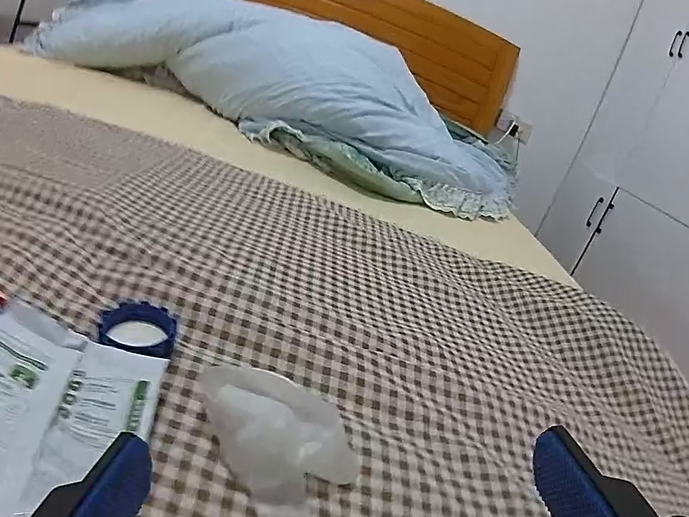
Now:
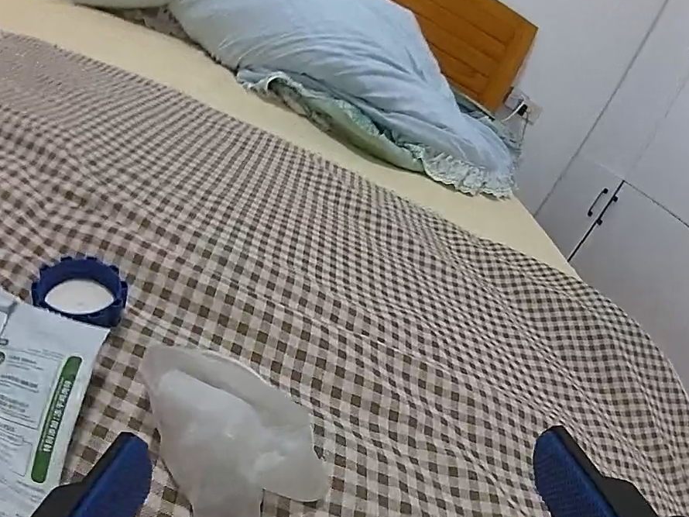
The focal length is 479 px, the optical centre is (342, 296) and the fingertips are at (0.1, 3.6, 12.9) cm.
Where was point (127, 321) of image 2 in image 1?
[179, 352]
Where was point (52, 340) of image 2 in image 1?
[121, 369]
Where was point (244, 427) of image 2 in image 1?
[287, 425]
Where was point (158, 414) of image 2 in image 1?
[215, 421]
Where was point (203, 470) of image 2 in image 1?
[256, 461]
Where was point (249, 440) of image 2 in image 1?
[292, 435]
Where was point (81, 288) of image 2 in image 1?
[138, 327]
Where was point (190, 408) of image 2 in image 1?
[242, 413]
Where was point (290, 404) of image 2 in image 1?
[323, 406]
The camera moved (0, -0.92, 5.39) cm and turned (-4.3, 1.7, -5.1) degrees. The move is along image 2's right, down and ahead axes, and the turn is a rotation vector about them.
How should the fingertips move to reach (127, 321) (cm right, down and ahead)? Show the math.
Same point in image 1: (179, 352)
Lens distortion: too large to triangulate
Depth by eye ≈ 24.2 cm
Right of the camera ≈ -11.7 cm
Down from the camera ≈ 1.3 cm
From the fingertips = (right, down, depth) − fingertips = (-11.7, 1.3, 24.2) − (0.1, 3.6, 12.9) = (-11.8, -2.3, 11.3) cm
Between the fingers? no
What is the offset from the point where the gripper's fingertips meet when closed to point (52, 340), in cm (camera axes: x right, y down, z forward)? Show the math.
Same point in image 1: (121, 369)
Lens distortion: too large to triangulate
Depth by eye ≈ 18.8 cm
Right of the camera ≈ -13.2 cm
Down from the camera ≈ 2.0 cm
From the fingertips = (right, down, depth) − fingertips = (-13.2, 2.0, 18.8) − (0.1, 3.6, 12.9) = (-13.3, -1.6, 5.9) cm
Between the fingers? no
